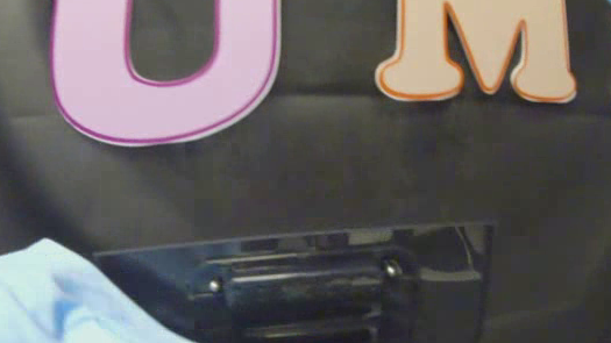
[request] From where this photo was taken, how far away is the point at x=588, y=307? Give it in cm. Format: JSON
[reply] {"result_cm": 57.1}
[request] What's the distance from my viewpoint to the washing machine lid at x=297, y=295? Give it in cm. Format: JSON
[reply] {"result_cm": 30.1}
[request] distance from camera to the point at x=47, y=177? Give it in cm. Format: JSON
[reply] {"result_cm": 38.5}
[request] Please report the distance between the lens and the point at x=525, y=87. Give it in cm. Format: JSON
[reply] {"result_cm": 44.1}
